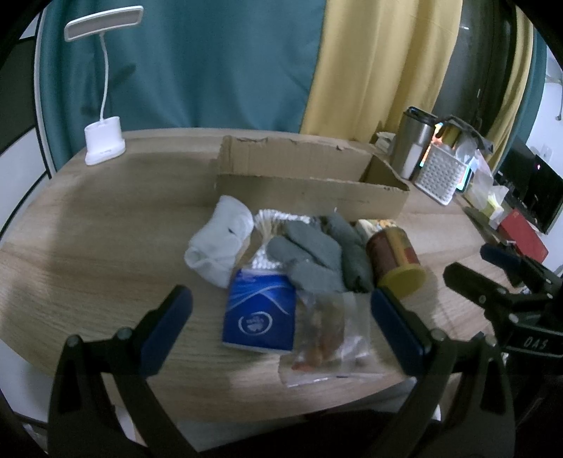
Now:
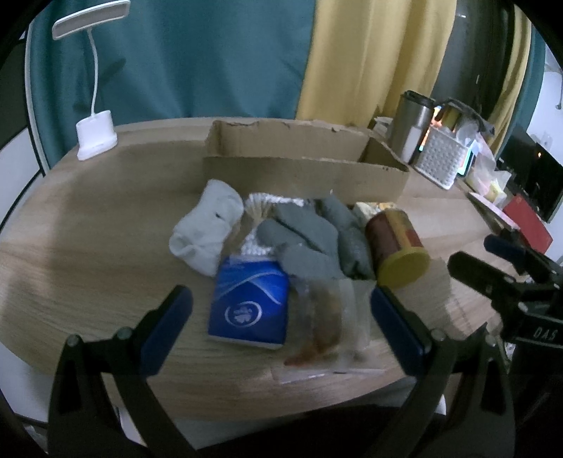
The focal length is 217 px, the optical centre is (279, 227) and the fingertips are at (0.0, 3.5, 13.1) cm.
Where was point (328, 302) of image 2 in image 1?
[332, 313]
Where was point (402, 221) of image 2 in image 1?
[401, 239]
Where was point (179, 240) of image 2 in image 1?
[194, 253]
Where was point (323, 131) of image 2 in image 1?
[329, 149]
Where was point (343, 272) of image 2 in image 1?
[346, 286]
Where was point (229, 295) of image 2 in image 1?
[241, 306]
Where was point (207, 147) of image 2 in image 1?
[219, 163]
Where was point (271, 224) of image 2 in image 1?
[281, 241]
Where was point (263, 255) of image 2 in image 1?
[272, 269]
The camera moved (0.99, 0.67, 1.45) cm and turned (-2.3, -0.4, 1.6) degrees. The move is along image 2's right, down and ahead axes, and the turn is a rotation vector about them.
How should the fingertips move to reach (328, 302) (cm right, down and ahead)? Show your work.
Match in image 1: (332, 313)
Lens distortion: small
Without the rotation = (332, 313) rotated by (2.3, 0.4, -1.6) degrees = (335, 302)
Parallax in x = 335 - 328 = 7 px, too small to triangulate
Depth: about 15.9 cm
Right of the camera: about 3.8 cm
Down from the camera: about 5.8 cm
Offset = (right, down, depth) - fingertips = (3.8, 5.8, 15.9) - (0.0, 3.5, 13.1) = (3.8, 2.3, 2.8) cm
Is that point where the fingertips would close? no
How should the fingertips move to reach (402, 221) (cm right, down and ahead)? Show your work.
Match in image 1: (401, 239)
Lens distortion: too large to triangulate
Depth: about 18.9 cm
Right of the camera: about 12.1 cm
Down from the camera: about -0.7 cm
Offset = (right, down, depth) - fingertips = (12.1, -0.7, 18.9) - (0.0, 3.5, 13.1) = (12.1, -4.2, 5.8) cm
Is that point where the fingertips would close? no
